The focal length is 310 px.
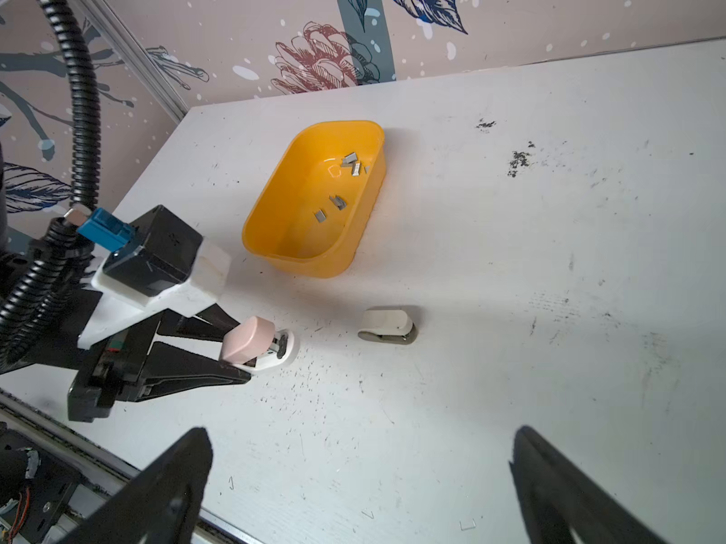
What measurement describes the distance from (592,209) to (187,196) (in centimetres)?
69.7

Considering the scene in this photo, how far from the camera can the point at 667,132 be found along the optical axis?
0.384 meters

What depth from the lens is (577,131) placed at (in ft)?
1.395

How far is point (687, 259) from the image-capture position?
0.312 m

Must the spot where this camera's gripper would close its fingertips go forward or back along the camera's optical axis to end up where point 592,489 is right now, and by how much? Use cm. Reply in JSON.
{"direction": "back", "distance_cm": 2.5}

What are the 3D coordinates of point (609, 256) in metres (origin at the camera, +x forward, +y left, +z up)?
(0.336, -0.270, 0.016)

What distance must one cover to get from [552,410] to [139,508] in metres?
0.323

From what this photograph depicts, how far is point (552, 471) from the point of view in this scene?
7.6cm

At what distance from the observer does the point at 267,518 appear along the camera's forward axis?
312mm

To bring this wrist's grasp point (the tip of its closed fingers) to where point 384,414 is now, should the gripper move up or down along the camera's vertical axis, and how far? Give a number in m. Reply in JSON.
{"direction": "down", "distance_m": 0.093}

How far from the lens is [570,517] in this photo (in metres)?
0.071

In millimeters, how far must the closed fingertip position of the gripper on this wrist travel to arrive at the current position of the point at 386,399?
252

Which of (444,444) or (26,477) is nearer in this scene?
(444,444)

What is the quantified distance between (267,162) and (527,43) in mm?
511

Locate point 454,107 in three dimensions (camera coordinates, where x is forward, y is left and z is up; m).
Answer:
(0.522, -0.157, 0.265)

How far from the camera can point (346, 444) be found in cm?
32.3

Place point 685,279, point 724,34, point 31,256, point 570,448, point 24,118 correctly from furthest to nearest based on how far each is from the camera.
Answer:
1. point 24,118
2. point 724,34
3. point 685,279
4. point 570,448
5. point 31,256

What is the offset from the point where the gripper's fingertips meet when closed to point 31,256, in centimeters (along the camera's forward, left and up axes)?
(4.3, 15.0, 5.6)

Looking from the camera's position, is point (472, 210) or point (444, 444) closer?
point (444, 444)

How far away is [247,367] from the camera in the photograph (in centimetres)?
25.2

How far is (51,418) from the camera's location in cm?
45.8

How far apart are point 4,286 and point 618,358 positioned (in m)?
0.461

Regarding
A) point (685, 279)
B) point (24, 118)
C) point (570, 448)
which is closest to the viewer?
point (570, 448)

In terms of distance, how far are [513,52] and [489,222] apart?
0.354 m

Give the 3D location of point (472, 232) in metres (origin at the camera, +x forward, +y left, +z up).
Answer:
(0.399, -0.142, 0.049)

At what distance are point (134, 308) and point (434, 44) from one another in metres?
0.634
